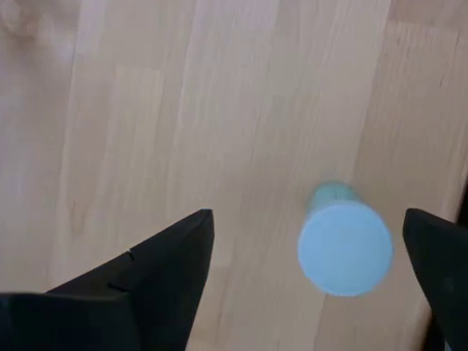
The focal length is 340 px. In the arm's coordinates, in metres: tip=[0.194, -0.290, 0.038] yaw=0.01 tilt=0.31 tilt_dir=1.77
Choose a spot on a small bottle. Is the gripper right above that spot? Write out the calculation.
Small bottle: at (343, 249)
Spot straight below the gripper: (306, 226)
Error right in the image ≈ 0.010 m
Error up in the image ≈ -0.003 m
Image right, in the arm's axes = (cos(yaw), sin(yaw)) = (cos(0.01), sin(0.01)) = (1.000, 0.010)
Image up, in the arm's axes = (-sin(yaw), cos(yaw)) = (-0.010, 1.000)
Move = error right × image right + error up × image up = 0.010 × (1.000, 0.010) + (-0.003) × (-0.010, 1.000) = (0.010, -0.003) m
Goal = tip + move = (0.194, -0.290) + (0.010, -0.003) = (0.204, -0.293) m
Distance to move = √(0.010² + (-0.003)²) = 0.010 m
Lined up (within 0.02 m)? 0.010 < 0.02, so yes
